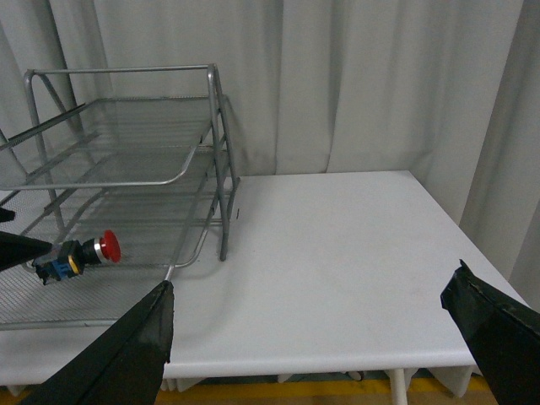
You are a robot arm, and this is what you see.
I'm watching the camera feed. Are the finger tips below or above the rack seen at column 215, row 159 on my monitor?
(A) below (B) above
A
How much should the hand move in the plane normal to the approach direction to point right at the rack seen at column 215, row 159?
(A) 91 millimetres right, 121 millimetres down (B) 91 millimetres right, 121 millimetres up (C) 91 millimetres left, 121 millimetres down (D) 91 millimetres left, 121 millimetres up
C
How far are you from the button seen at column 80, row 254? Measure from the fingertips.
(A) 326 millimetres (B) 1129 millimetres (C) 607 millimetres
A
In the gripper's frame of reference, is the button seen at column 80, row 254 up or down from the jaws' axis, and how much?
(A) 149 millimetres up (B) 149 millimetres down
B
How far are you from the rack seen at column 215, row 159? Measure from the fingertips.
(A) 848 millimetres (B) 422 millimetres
B
